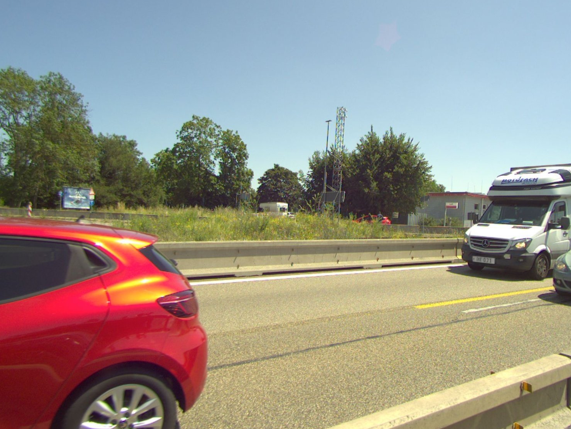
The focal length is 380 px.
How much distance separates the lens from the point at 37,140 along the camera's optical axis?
47.3 meters

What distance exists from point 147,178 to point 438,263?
62755 mm

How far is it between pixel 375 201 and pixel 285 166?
4013 cm

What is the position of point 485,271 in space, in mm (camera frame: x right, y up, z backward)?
(5524, -1509, -10466)

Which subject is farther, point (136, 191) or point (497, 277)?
point (136, 191)

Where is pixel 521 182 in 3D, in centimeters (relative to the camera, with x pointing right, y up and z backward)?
(700, 91, -1124)

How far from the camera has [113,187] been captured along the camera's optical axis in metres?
61.8

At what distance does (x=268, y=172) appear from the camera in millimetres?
71534

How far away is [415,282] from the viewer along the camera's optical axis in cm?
849

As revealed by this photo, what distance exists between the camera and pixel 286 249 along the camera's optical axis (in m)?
9.72

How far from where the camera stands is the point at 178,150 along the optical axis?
5288 centimetres

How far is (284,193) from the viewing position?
228ft

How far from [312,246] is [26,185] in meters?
52.7

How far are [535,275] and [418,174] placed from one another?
2558cm

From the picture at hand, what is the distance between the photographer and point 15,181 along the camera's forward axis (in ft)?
161

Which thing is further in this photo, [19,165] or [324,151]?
[19,165]

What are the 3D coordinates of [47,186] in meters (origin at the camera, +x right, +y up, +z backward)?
(-37.40, 4.19, -59.78)

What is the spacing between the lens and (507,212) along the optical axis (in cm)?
1234

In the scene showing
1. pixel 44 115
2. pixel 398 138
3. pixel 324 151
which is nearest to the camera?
pixel 398 138

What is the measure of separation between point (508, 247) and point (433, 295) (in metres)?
4.42

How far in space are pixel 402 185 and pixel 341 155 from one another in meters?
7.85

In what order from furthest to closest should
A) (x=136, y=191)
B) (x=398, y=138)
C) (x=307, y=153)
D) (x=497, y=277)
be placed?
(x=136, y=191) > (x=307, y=153) > (x=398, y=138) > (x=497, y=277)

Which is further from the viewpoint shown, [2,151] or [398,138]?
[2,151]
